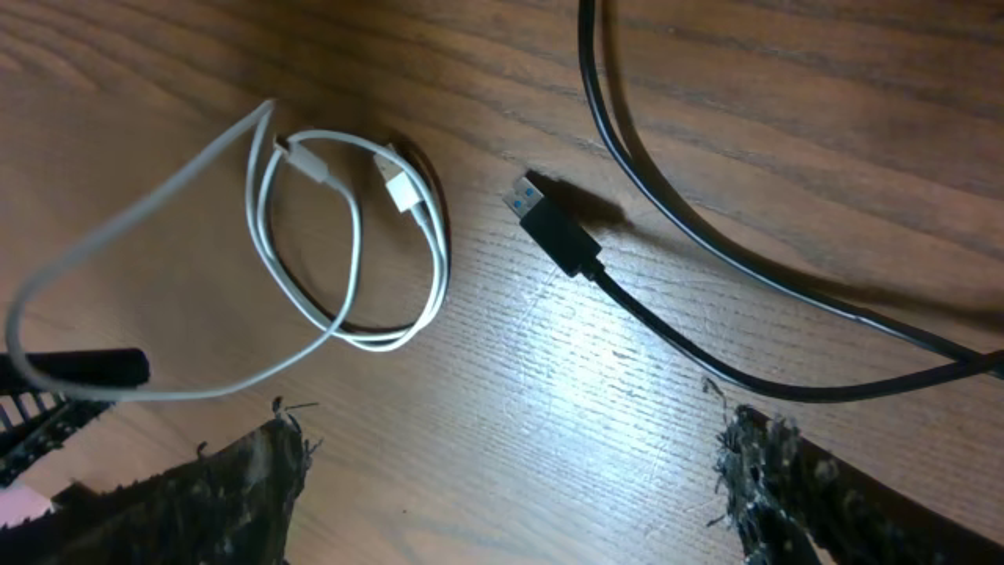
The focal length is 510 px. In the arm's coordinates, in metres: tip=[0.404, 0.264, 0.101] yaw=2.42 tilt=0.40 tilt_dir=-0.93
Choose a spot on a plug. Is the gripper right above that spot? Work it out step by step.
Plug: pixel (552, 228)
Going straight down, the gripper lands at: (602, 296)
Error right in the image ≈ -0.019 m
Error up in the image ≈ 0.022 m
Image right, in the arm's axes = (cos(yaw), sin(yaw)) = (cos(2.42), sin(2.42)) = (-0.751, 0.661)
Image up, in the arm's axes = (-sin(yaw), cos(yaw)) = (-0.661, -0.751)
Move = error right × image right + error up × image up = -0.019 × (-0.751, 0.661) + 0.022 × (-0.661, -0.751) = (0.000, -0.029) m
New position = tip + move = (0.404, 0.264) + (0.000, -0.029) = (0.404, 0.235) m
Length of the move = √(0.000² + (-0.029)²) = 0.029 m
Lined up (within 0.02 m)? 0.029 ≥ 0.02, so no
